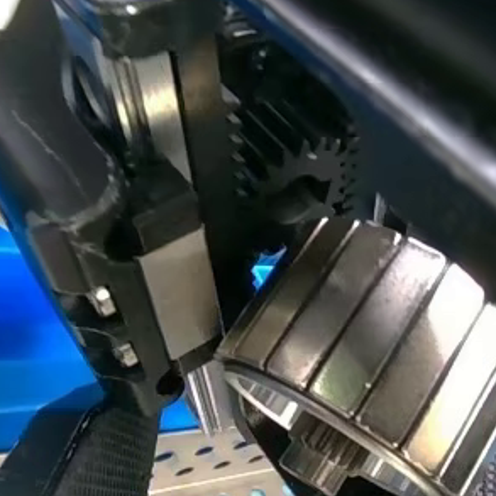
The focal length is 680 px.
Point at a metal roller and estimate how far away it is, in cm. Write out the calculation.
Position in the image: (371, 347)
Edge pixels: (262, 291), (488, 449)
Size in pixels = sqrt((488 - 262)**2 + (449 - 291)**2) = 276 px
True size ~ 3.1 cm
Distance = focal length * true size / size in pixels = 680 * 3.1 / 276 = 7.6 cm
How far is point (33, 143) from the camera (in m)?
0.07
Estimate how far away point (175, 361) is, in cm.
8.2
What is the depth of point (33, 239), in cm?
6.2
